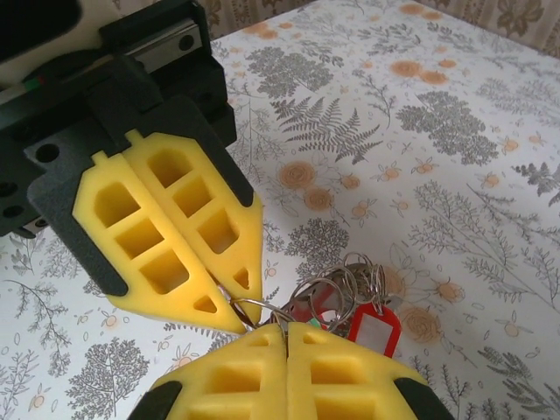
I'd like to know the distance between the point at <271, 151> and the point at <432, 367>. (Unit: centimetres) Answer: Approx. 26.5 cm
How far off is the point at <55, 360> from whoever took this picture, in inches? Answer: Approx. 10.9 in
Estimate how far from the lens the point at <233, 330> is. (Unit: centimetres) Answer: Approx. 9.8 cm
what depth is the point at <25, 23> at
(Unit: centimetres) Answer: Approx. 8.2 cm
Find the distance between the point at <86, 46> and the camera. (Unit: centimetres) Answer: Approx. 11.0 cm
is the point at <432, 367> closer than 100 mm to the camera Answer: Nope
